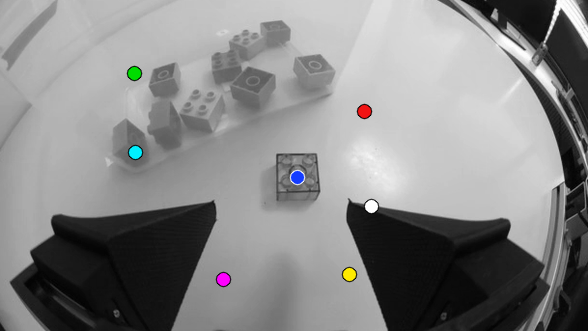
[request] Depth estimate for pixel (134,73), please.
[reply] 8.8 centimeters
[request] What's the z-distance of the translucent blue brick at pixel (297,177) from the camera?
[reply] 15.8 centimeters
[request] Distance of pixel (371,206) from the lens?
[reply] 8.8 centimeters
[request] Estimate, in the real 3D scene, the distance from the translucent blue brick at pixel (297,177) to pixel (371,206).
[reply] 7.6 centimeters
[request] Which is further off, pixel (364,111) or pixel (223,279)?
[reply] Pixel (364,111)
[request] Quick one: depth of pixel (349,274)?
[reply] 14.5 centimeters
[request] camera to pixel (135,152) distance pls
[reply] 14.4 centimeters
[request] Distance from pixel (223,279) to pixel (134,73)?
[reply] 14.6 centimeters
